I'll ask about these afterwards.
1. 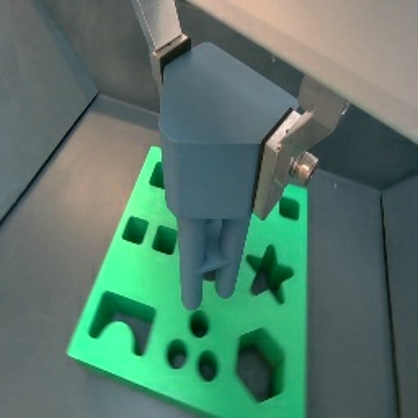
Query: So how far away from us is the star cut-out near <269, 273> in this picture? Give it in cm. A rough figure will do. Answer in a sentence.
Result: Looking through the camera, the star cut-out near <269, 273> is about 33 centimetres away.
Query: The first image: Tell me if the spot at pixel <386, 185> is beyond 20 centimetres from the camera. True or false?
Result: True
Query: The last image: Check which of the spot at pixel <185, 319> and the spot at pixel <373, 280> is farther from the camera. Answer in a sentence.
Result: Of the spot at pixel <185, 319> and the spot at pixel <373, 280>, the one with the larger depth is the spot at pixel <373, 280>.
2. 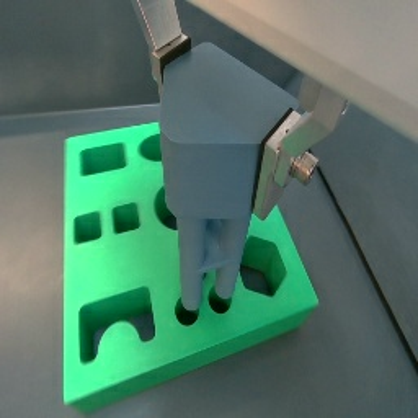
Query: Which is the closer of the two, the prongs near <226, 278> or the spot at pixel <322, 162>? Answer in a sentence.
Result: Comparing the prongs near <226, 278> and the spot at pixel <322, 162>, the smaller distance from the camera belongs to the prongs near <226, 278>.
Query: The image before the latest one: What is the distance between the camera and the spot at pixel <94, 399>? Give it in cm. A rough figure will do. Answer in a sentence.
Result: The spot at pixel <94, 399> appears at a camera distance of 27 centimetres.
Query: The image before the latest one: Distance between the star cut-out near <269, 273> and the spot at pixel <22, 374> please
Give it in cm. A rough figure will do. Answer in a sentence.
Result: The Euclidean distance from the star cut-out near <269, 273> to the spot at pixel <22, 374> measures 30 centimetres.
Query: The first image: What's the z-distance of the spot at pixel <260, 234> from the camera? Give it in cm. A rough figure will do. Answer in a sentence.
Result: The camera sees the spot at pixel <260, 234> at a depth of 31 centimetres.
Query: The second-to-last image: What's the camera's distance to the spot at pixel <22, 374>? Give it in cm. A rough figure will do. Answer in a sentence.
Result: Along the camera's viewing axis, the spot at pixel <22, 374> is 28 centimetres out.
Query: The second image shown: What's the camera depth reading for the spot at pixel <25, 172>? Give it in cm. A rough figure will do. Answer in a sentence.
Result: The range from the camera to the spot at pixel <25, 172> is 35 centimetres.
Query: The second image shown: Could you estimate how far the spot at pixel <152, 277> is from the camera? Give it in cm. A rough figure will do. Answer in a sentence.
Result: In camera coordinates, the spot at pixel <152, 277> has a depth of 24 centimetres.
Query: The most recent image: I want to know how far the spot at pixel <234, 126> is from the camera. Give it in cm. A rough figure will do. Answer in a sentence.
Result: The spot at pixel <234, 126> has a depth from the camera of 12 centimetres.
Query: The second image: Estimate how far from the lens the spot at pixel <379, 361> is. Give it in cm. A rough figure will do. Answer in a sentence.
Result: The image puts the spot at pixel <379, 361> at a depth of 27 centimetres.
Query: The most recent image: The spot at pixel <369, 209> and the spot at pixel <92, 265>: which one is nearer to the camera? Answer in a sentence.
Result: Between the spot at pixel <369, 209> and the spot at pixel <92, 265>, the one more in the foreground is the spot at pixel <92, 265>.
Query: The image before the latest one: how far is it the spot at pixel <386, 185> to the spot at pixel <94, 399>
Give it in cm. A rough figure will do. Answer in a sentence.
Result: The distance separating the spot at pixel <386, 185> and the spot at pixel <94, 399> is roughly 47 centimetres.
